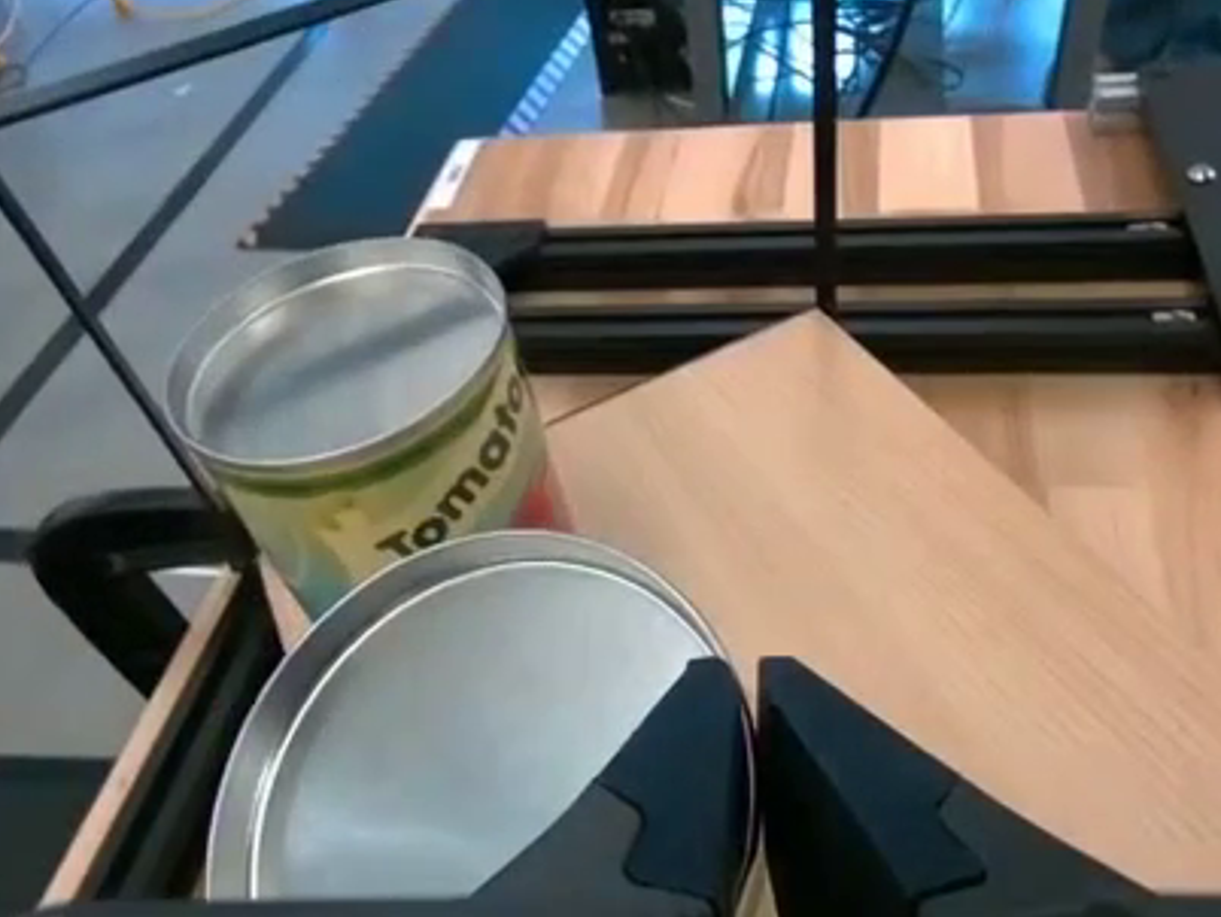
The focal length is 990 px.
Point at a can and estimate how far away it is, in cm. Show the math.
Location: (350, 402)
Opposite edges: (205, 469), (518, 362)
Span in the image = sqrt((518 - 205)^2 + (469 - 362)^2) = 331 px
Real span: about 5.9 cm
Depth = focal length * real span / span in the image = 990 * 5.9 / 331 = 17.6 cm
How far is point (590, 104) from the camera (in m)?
2.242
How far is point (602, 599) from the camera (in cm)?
12.3
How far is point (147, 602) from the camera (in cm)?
33.8
